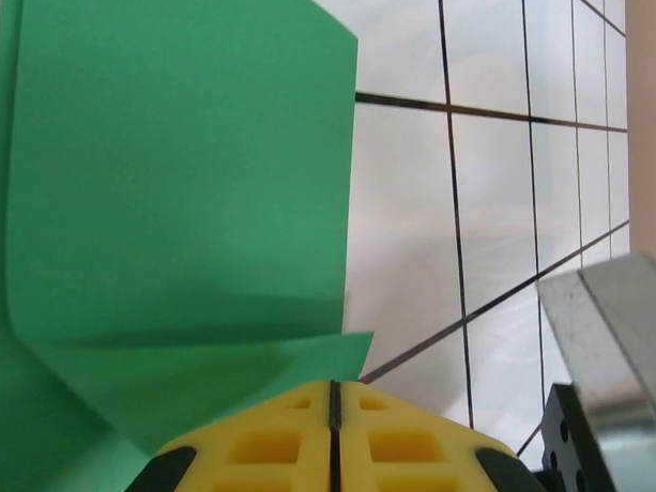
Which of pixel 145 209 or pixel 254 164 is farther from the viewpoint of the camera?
pixel 254 164

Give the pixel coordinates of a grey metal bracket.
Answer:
[615,342]

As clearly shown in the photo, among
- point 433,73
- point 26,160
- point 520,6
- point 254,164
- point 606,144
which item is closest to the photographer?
point 26,160

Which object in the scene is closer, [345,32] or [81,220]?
[81,220]

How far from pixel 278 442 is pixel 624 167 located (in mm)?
518

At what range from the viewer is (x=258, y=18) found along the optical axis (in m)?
0.118

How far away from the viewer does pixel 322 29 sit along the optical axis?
0.445 ft

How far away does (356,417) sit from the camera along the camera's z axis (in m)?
0.073

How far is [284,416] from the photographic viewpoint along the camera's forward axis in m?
0.074

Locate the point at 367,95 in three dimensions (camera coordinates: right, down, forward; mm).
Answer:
(14, -54, 152)

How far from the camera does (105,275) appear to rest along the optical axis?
3.58 inches

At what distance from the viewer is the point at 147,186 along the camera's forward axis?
97 mm

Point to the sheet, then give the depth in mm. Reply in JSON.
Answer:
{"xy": [172, 202], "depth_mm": 101}

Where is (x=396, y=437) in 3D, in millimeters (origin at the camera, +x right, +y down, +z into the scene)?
(12, 32, 71)

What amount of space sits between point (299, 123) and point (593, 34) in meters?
0.364

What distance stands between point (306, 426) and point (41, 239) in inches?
2.47

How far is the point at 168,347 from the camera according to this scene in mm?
100

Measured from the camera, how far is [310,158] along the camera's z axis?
132 mm

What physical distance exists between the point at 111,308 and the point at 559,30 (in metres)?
0.340
